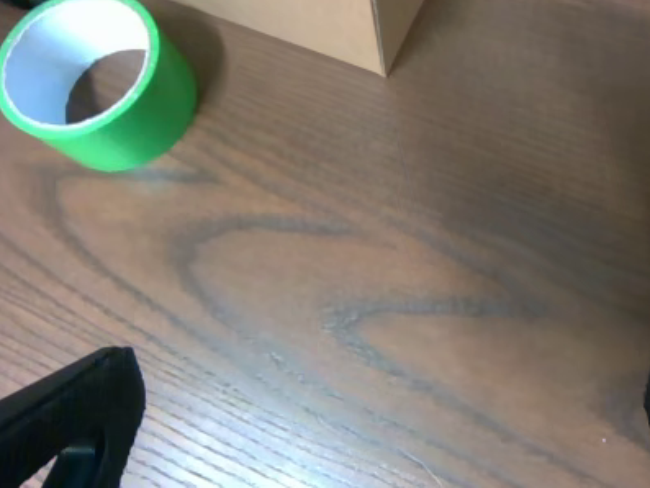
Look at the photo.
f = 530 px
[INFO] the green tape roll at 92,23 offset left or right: left: 6.8 inches
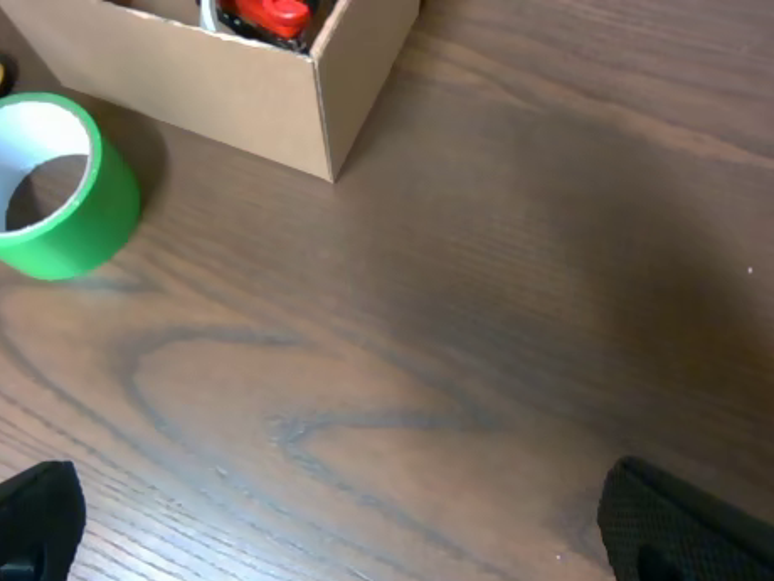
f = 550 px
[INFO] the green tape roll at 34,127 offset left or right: left: 6.7 inches
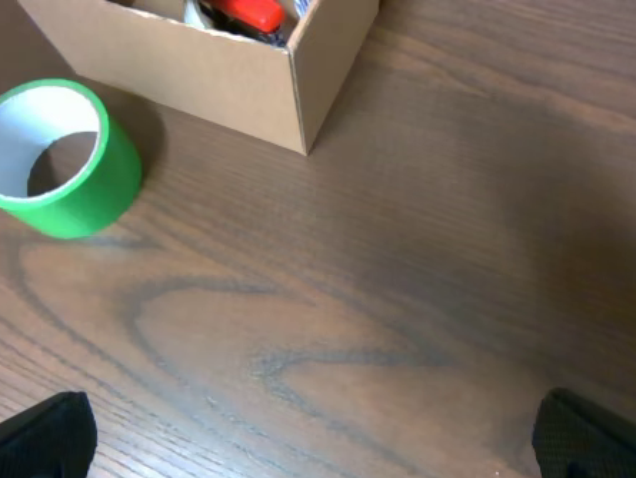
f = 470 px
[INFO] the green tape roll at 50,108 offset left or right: left: 6.8 inches
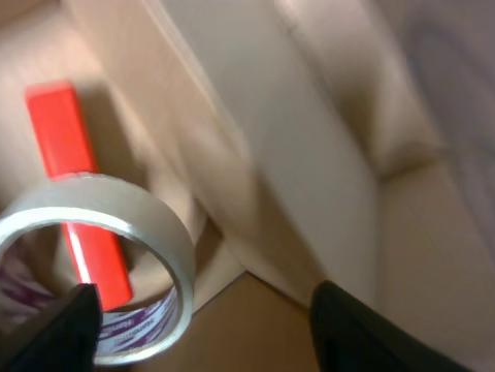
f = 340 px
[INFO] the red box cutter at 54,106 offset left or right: left: 2.8 inches
